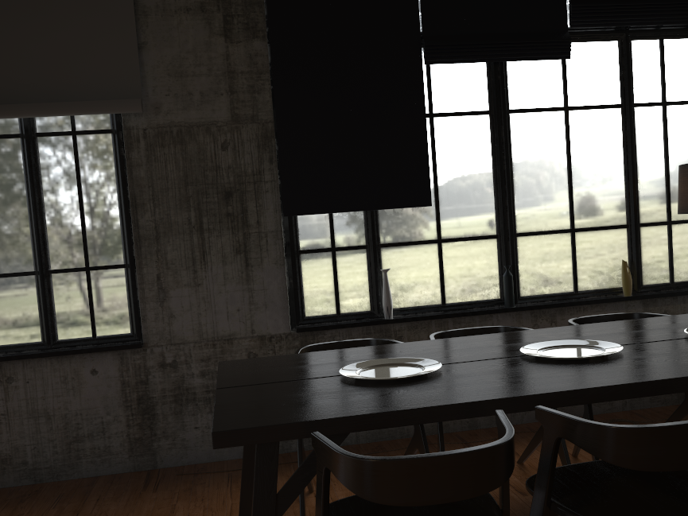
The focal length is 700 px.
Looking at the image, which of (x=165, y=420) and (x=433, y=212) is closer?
(x=165, y=420)

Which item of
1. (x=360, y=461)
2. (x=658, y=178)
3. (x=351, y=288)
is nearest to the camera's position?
(x=360, y=461)

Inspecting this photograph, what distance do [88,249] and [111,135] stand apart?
2.92 ft

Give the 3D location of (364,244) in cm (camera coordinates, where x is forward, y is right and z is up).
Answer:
(578, 17, 11)

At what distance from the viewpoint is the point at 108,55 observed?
5292 mm

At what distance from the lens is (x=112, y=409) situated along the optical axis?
17.7 ft

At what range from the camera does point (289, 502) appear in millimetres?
2863

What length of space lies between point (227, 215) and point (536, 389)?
3168mm

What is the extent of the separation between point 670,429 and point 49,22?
16.1 ft

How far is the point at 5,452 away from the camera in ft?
17.3

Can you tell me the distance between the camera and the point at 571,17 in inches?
232

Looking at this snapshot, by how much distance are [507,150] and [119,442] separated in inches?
154

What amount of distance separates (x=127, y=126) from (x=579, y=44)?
3.78 metres

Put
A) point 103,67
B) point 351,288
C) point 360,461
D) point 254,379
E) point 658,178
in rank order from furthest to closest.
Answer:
point 658,178
point 351,288
point 103,67
point 254,379
point 360,461

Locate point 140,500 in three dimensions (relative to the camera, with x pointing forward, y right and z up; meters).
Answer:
(4.81, -1.40, -1.67)

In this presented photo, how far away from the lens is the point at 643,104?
20.1 ft

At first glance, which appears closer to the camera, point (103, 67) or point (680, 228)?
point (103, 67)

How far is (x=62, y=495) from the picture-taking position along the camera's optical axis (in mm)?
5018

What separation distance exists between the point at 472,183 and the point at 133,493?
3568mm

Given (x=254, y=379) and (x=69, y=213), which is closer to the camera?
(x=254, y=379)

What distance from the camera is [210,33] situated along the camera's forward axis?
17.9 feet

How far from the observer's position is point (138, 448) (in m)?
5.44

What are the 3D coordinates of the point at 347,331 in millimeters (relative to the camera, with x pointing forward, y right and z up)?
(5672, 26, -597)
